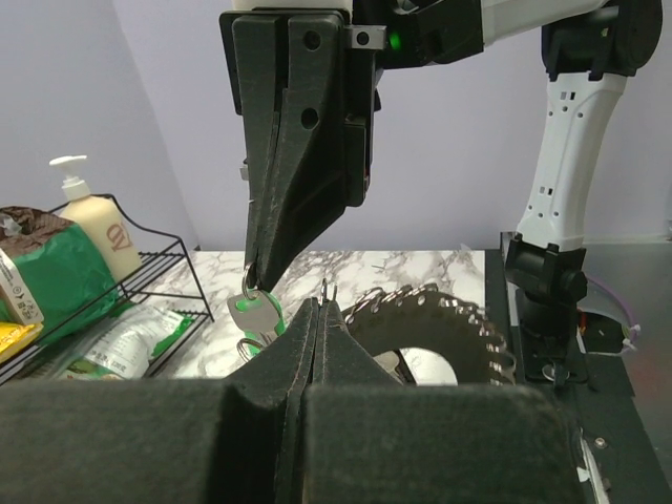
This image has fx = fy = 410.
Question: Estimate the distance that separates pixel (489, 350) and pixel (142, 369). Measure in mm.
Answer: 532 mm

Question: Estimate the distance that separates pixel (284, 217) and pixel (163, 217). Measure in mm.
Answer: 865 mm

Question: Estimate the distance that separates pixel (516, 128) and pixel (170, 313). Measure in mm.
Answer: 674 mm

